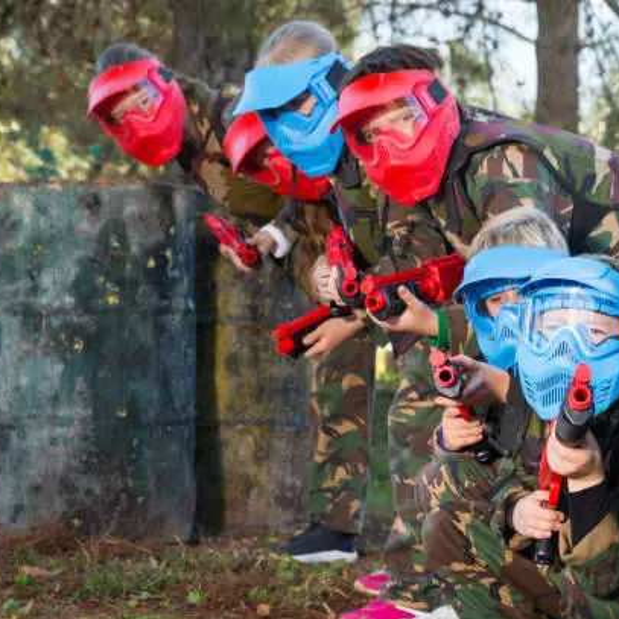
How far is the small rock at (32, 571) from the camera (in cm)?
480.1
